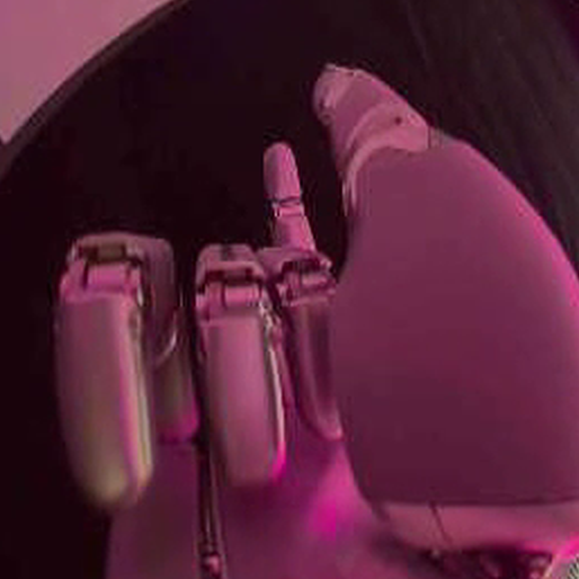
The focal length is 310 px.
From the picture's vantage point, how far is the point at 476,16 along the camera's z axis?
774mm

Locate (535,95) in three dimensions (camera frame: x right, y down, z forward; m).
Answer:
(1.031, -0.639, 0.873)

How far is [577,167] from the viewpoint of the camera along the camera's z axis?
96.4 cm

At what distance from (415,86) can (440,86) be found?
0.357ft

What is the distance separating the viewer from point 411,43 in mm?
665

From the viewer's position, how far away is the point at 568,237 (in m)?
0.90

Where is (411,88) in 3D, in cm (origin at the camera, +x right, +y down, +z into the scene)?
(30.5, -41.5, 66.0)

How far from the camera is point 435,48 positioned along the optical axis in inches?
27.51

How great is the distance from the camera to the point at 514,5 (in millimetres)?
883

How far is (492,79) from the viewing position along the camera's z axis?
0.78m

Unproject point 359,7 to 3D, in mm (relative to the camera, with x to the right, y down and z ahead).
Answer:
(153, -570, 610)

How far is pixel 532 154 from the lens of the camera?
2.744 feet

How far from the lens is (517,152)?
2.636 feet
